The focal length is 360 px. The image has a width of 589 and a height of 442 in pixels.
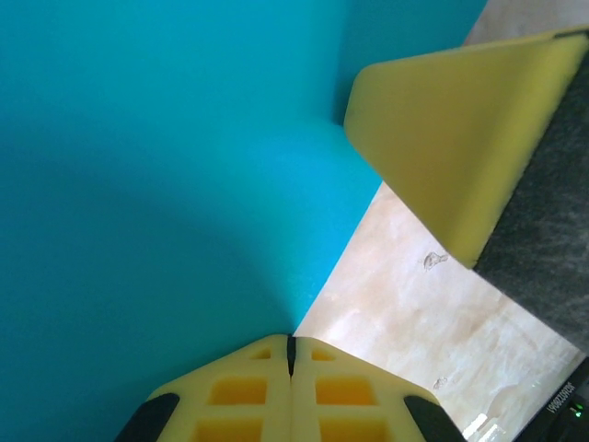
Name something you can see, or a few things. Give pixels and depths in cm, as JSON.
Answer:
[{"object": "sheet", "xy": [167, 166], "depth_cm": 6.3}]

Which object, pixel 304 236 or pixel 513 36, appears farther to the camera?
pixel 513 36

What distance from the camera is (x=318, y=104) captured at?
7.7 centimetres

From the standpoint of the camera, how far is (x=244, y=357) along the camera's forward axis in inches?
3.09

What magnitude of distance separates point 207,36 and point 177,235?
1.39 inches

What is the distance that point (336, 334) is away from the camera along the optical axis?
10.6cm

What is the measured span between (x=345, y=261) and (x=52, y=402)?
71 millimetres

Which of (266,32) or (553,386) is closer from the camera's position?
(266,32)

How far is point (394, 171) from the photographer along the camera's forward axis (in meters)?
0.069

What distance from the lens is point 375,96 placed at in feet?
0.230

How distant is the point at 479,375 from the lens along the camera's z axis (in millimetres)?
189

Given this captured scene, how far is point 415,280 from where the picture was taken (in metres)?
0.122

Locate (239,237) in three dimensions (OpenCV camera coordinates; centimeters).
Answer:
(-1.0, 0.3, 7.7)

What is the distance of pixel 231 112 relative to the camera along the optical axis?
0.067 meters

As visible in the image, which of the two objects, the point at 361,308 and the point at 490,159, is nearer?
the point at 490,159

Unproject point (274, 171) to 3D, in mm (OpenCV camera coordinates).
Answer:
(-3, -11, 76)

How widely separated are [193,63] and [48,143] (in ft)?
0.084

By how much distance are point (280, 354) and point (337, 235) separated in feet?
0.106
